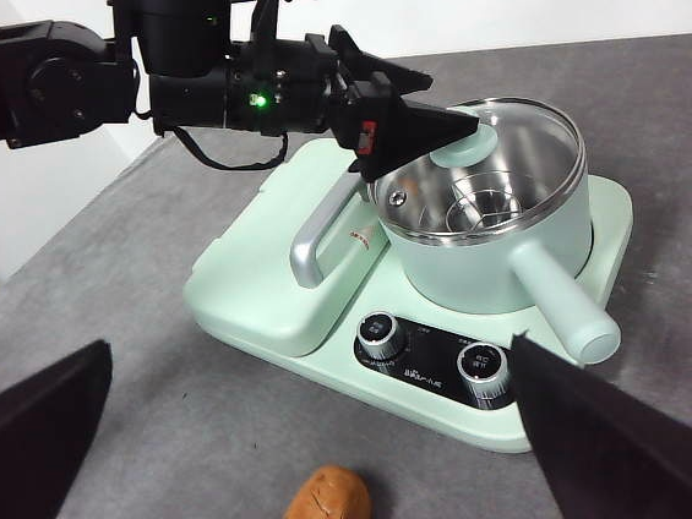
How far in the gripper's pointing direction does the small knob at (x=380, y=334) lie beyond the fingertips in millimetres? Tell me briefly. Answer: Roughly 262 millimeters ahead of the tips.
Please give the three-axis offset from the jaws to the orange-brown rough-skinned potato. Measure in millimetres. Reply in plain English. Answer: To get to the orange-brown rough-skinned potato: 16 millimeters to the right, 238 millimeters down and 183 millimeters forward.
Does the end effector need a leftward or rightward shift to align with the small knob at (x=380, y=334)? Tell me briefly. Answer: Looks like right.
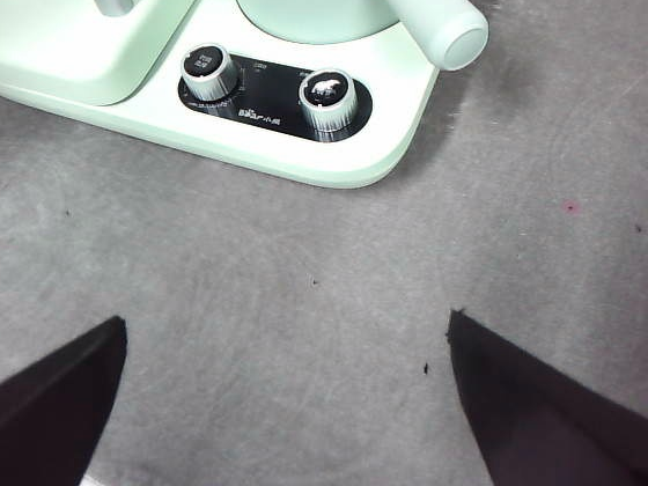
How far in the gripper's pointing direction does the small knob at (x=210, y=70) lie beyond the fingertips in millimetres? Tell me briefly. Answer: Roughly 237 millimeters ahead of the tips.
Does the end effector need a leftward or rightward shift to align with the small knob at (x=210, y=70)? Tell me briefly. Answer: Looks like left.
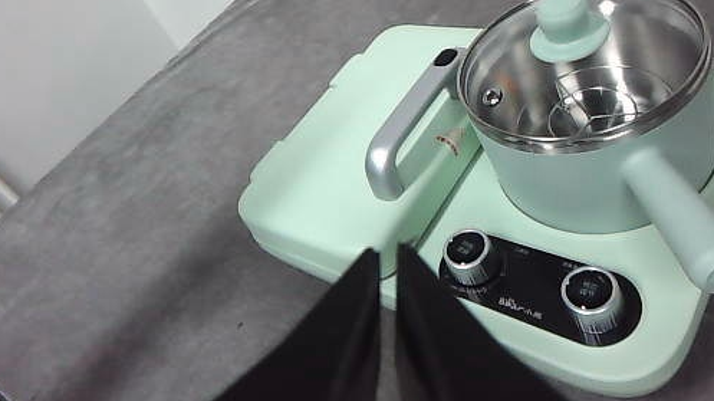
How far in the gripper's pointing direction does the small knob at (x=470, y=257) lie beyond the fingertips in millimetres? Tell me briefly. Answer: Roughly 259 millimeters ahead of the tips.
Does the end effector need a leftward or rightward shift to align with the small knob at (x=470, y=257)? Tell me briefly. Answer: Looks like right.
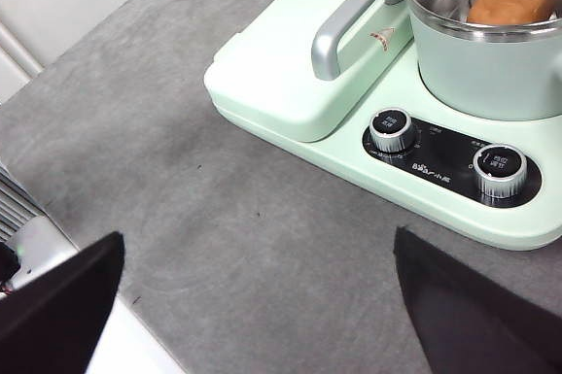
How far in the gripper's pointing direction does the small knob at (x=500, y=165) lie beyond the fingertips in millimetres? Tell me briefly. Answer: Roughly 169 millimeters ahead of the tips.
Does the end effector need a leftward or rightward shift to align with the small knob at (x=500, y=165)? Tell me briefly. Answer: Looks like right.
